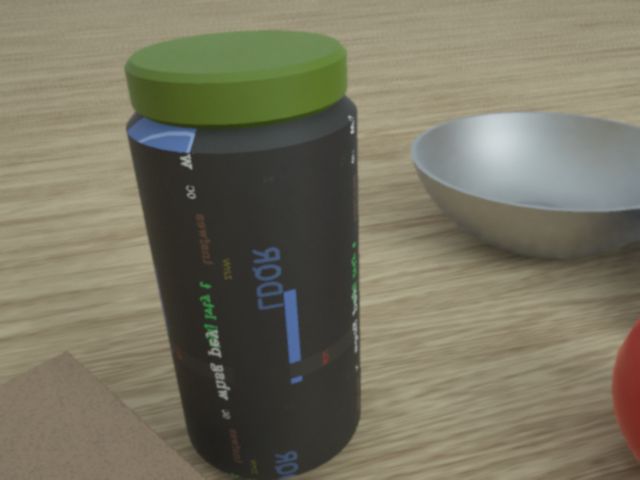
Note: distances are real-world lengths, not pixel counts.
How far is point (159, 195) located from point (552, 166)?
337mm

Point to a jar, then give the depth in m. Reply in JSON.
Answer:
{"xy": [254, 240], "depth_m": 0.174}

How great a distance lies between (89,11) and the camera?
144.5 cm

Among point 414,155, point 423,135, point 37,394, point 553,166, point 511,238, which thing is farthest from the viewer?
point 553,166

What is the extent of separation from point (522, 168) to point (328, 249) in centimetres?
29.4

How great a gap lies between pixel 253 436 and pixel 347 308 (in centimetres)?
5.6

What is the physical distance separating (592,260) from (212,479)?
0.252 meters

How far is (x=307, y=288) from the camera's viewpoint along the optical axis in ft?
0.616

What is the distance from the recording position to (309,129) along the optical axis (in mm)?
168

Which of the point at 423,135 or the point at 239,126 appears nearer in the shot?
the point at 239,126

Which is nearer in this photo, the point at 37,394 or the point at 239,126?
the point at 239,126

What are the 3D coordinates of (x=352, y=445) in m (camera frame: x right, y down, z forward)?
(0.013, 0.082, 0.242)

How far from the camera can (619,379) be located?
0.689 feet

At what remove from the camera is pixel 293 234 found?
17.7cm

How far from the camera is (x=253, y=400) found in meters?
0.203

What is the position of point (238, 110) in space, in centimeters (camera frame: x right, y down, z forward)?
(-2.1, -3.4, 15.9)

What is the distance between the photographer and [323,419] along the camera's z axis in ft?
0.711

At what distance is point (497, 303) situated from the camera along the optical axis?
1.061 ft
